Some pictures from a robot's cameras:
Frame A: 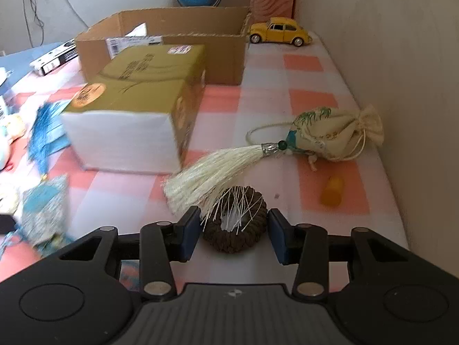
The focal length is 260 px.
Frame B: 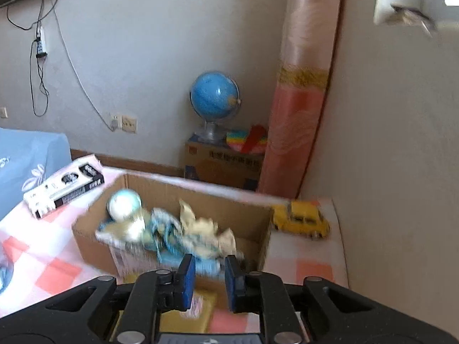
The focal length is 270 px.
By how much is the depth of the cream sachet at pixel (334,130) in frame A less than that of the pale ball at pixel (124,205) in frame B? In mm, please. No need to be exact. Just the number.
136

